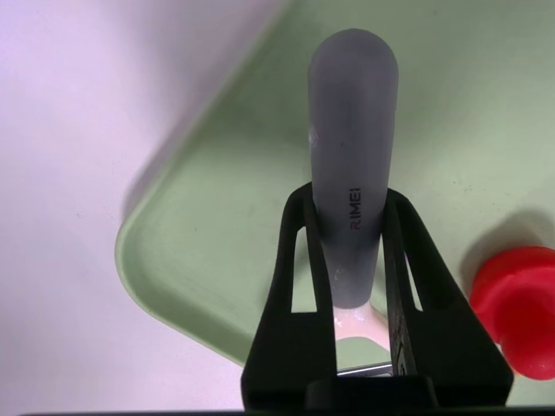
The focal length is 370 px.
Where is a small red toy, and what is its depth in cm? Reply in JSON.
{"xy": [525, 285], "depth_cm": 15.1}
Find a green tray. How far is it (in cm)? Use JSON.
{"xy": [525, 81], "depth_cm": 13.9}
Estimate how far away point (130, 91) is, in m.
0.137
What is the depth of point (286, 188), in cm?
15.2
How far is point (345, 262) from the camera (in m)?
0.128
